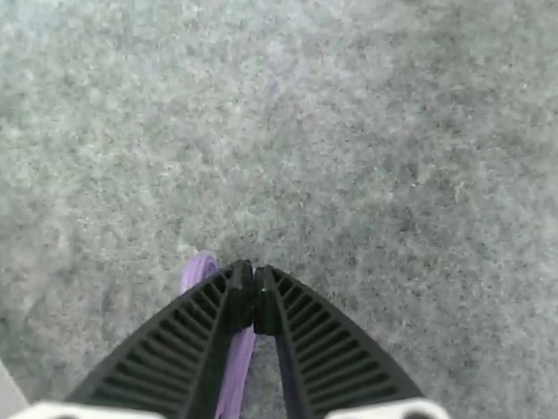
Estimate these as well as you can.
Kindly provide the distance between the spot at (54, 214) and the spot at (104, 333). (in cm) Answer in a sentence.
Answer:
The distance from the spot at (54, 214) to the spot at (104, 333) is 4.2 centimeters.
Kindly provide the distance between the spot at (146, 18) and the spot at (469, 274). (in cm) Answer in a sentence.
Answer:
The distance from the spot at (146, 18) to the spot at (469, 274) is 14.1 centimeters.
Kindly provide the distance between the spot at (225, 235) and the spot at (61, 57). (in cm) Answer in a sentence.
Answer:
The distance from the spot at (225, 235) to the spot at (61, 57) is 8.4 centimeters.
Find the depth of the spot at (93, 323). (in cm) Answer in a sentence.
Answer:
The spot at (93, 323) appears at a camera distance of 14.0 centimeters.
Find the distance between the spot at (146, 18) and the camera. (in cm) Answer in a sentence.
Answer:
The spot at (146, 18) lies at roughly 15.6 centimeters from the camera.
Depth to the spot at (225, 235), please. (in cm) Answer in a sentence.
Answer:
The range from the camera to the spot at (225, 235) is 14.4 centimeters.
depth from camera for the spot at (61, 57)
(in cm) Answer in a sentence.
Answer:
By my estimate, the spot at (61, 57) is 15.4 centimeters from the camera.
